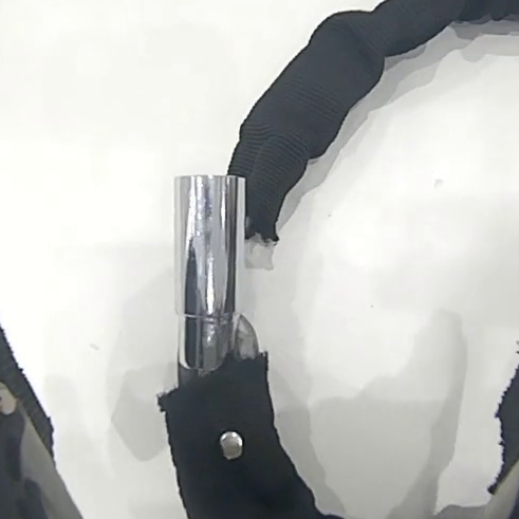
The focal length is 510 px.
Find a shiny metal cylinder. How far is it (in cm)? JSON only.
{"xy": [205, 271], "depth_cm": 13.0}
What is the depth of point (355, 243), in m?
0.162
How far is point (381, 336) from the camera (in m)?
0.154
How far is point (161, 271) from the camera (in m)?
0.166
